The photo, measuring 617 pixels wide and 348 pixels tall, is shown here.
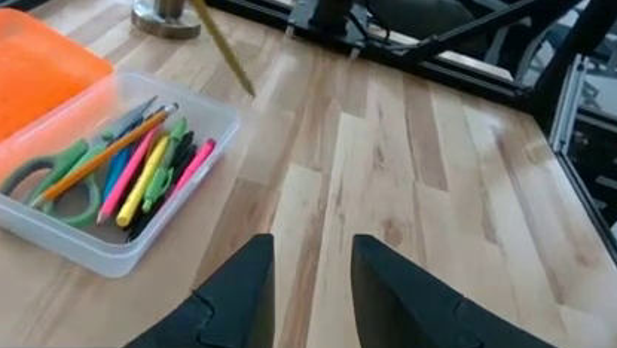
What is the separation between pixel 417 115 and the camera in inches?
26.31

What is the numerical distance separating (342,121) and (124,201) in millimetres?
306

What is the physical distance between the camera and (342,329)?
0.34 metres

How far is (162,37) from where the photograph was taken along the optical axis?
62.2 centimetres

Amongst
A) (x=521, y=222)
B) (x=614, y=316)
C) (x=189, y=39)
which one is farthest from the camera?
(x=189, y=39)

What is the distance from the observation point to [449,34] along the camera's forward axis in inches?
29.75

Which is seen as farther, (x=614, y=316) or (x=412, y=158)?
(x=412, y=158)

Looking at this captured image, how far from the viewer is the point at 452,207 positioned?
515 millimetres

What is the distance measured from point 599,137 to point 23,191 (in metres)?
0.83

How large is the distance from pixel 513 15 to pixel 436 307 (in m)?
0.75

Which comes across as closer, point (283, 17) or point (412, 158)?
point (412, 158)

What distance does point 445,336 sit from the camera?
64 mm

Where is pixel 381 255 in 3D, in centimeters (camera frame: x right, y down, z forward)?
(1.4, 1.6, 9.4)

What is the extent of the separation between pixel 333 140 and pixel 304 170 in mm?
78

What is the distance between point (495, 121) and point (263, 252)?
0.71m

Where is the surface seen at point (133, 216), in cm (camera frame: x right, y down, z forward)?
(-12.9, 3.1, 34.5)

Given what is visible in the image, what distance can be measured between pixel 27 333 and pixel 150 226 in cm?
9.7

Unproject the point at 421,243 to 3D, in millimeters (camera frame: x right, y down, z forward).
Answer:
(103, 64, 451)

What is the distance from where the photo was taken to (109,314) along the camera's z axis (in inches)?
11.60

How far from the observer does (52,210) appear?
0.33m

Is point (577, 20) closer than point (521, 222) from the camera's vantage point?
No

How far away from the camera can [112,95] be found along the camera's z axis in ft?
1.50

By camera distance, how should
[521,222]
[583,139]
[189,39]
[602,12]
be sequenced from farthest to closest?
[583,139]
[602,12]
[189,39]
[521,222]
